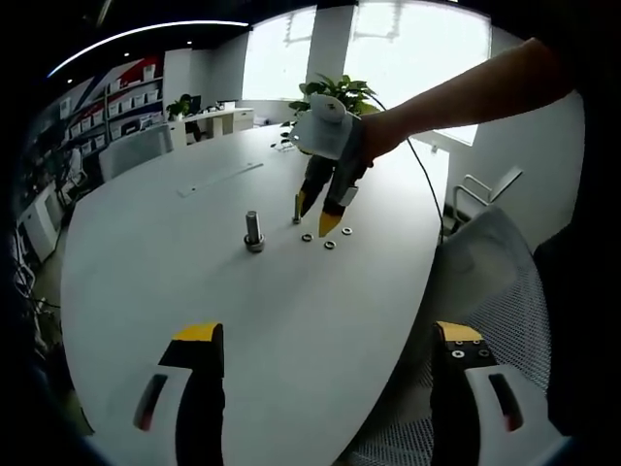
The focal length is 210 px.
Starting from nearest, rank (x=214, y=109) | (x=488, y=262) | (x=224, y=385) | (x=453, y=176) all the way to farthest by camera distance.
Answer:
1. (x=224, y=385)
2. (x=488, y=262)
3. (x=453, y=176)
4. (x=214, y=109)

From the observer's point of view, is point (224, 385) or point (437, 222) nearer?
point (224, 385)

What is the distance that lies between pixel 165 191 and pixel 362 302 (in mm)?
594

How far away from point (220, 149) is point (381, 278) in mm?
874

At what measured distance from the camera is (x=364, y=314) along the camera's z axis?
260 mm

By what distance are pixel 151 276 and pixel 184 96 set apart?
12.820ft

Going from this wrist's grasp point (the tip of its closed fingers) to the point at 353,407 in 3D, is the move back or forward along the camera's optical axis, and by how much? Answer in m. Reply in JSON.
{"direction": "forward", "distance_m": 0.047}

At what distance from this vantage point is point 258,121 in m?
3.509

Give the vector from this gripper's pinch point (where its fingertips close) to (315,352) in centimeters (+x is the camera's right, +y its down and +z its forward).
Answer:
(-1.1, 7.5, 9.7)

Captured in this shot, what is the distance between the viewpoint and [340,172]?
10.24 inches

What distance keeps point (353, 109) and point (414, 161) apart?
412 mm

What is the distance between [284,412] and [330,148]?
0.296m

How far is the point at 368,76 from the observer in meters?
2.109

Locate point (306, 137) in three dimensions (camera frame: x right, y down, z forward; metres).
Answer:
(-0.018, -0.117, 0.218)

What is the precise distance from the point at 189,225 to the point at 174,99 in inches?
217.20

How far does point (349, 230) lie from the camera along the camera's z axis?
40.2cm

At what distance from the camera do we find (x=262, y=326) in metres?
0.230

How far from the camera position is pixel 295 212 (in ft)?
1.298

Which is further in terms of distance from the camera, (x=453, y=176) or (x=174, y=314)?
(x=453, y=176)

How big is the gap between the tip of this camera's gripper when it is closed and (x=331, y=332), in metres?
0.134

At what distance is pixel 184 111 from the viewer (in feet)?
7.180

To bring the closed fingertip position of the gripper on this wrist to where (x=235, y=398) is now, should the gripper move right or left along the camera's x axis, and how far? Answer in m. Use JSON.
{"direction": "left", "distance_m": 0.095}

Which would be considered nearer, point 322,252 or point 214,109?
point 322,252

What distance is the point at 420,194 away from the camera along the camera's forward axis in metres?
0.601

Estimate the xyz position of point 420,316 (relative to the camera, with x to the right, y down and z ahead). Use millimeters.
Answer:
(149, 118, 270)

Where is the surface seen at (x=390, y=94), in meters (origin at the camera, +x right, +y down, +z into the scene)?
(0.890, -1.861, 2.095)

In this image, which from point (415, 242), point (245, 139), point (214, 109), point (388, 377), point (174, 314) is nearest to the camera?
point (388, 377)
